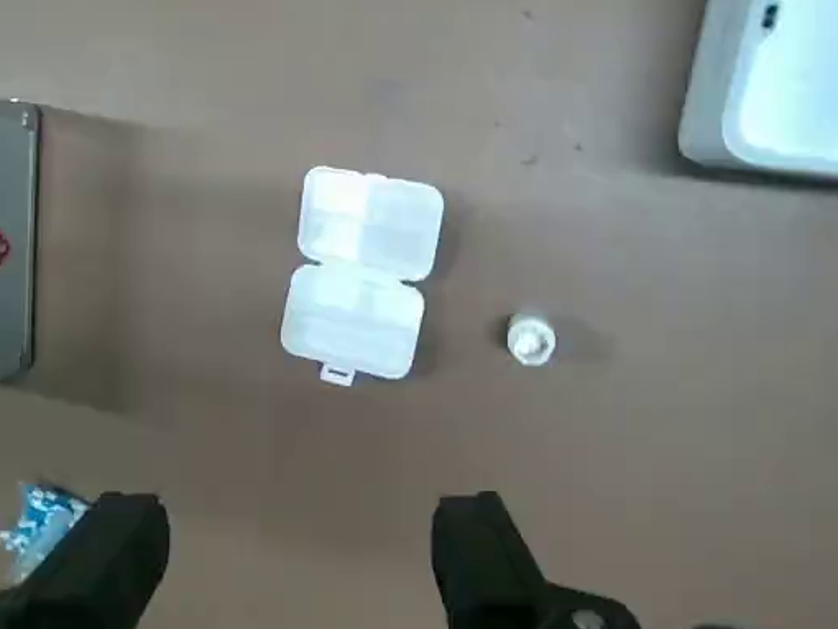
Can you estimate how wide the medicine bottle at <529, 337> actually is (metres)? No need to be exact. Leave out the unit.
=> 0.04
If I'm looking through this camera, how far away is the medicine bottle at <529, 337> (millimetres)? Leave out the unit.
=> 454
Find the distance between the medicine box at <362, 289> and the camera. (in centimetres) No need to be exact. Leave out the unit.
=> 51
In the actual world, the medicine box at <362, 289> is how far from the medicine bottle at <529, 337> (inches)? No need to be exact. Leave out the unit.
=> 5
